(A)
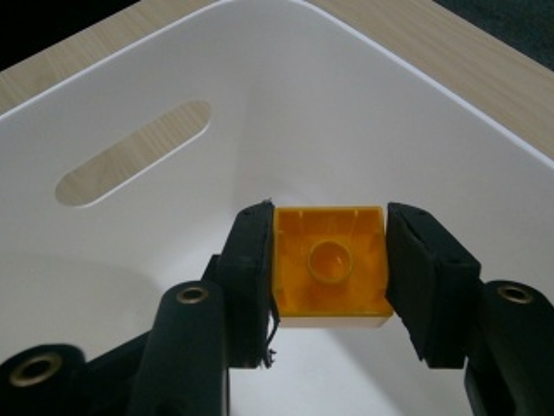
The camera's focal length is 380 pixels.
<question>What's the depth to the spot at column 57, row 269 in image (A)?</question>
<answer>19.6 cm.</answer>
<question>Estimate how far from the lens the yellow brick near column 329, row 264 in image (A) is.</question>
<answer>9.4 cm.</answer>
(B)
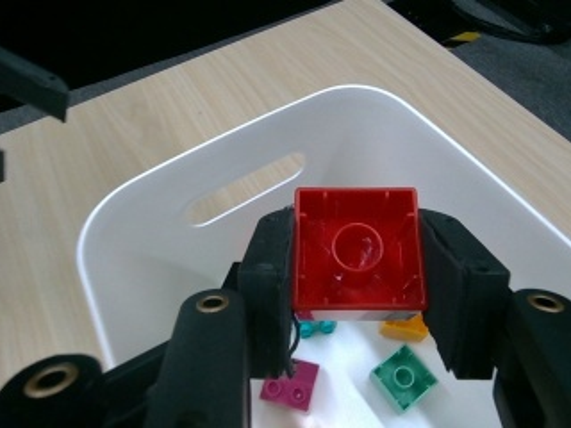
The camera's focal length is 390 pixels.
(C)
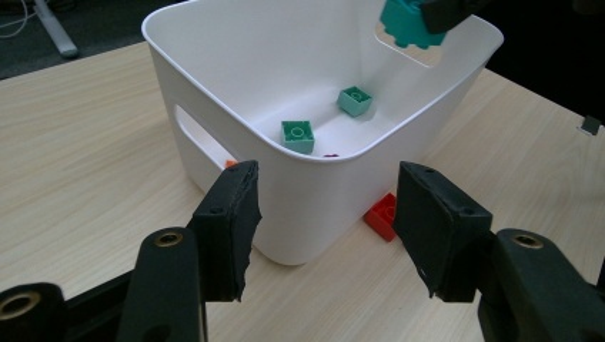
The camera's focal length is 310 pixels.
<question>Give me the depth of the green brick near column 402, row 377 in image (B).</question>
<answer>24.9 cm.</answer>
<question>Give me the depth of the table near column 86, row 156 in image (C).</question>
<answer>30.7 cm.</answer>
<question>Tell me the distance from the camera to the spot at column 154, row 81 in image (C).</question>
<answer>39.4 cm.</answer>
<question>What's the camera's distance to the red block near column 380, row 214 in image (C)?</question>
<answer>29.1 cm.</answer>
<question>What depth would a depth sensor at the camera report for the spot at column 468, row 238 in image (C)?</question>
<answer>7.1 cm.</answer>
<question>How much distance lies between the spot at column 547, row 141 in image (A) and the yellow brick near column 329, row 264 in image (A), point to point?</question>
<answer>28.0 cm.</answer>
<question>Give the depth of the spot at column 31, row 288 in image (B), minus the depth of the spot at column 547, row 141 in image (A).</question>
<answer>5.5 cm.</answer>
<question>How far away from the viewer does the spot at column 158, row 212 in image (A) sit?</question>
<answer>22.6 cm.</answer>
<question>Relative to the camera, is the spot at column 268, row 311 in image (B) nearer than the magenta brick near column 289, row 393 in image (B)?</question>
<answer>Yes.</answer>
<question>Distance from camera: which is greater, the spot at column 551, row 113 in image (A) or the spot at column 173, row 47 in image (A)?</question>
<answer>The spot at column 551, row 113 in image (A).</answer>
